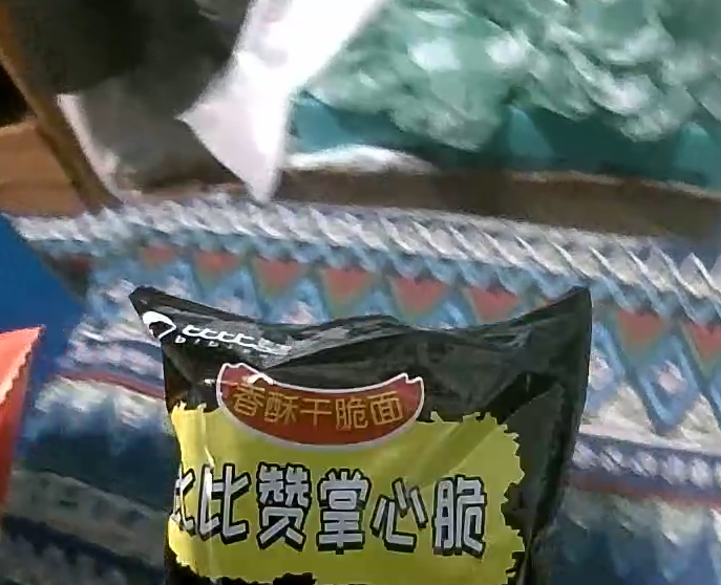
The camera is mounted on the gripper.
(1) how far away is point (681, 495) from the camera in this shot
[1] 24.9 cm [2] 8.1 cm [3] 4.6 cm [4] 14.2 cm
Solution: [1] 24.9 cm
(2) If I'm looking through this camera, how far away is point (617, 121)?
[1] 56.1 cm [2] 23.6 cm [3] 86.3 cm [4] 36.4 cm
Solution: [4] 36.4 cm
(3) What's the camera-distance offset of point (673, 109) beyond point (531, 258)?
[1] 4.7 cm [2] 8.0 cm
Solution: [1] 4.7 cm
